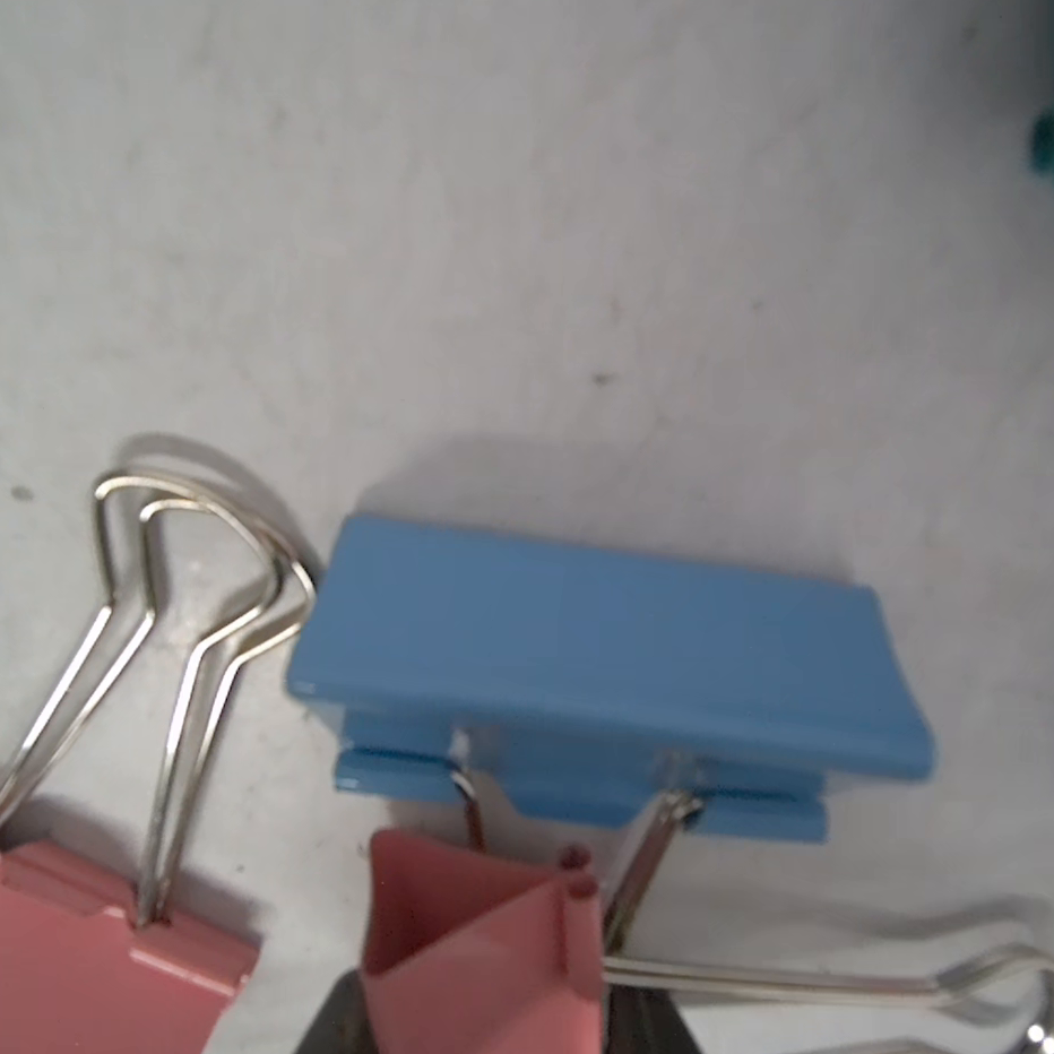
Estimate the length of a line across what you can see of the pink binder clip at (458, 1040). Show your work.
Physical size ≈ 2.5 cm
Edges: (372, 1042), (602, 1038)
Size in pixels = √((602 - 372)² + (1042 - 1038)²) = 230 px
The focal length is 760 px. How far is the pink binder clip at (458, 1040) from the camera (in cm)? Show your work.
Distance = focal length · physical size / size in pixels = 760 · 2.5 / 230 = 8.3 cm
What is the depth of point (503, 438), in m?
0.069
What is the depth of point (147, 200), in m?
0.063
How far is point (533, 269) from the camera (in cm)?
6.3
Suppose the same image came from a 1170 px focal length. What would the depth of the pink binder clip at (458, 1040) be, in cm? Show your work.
Distance = focal length · physical size / size in pixels = 1170 · 2.5 / 230 = 12.7 cm
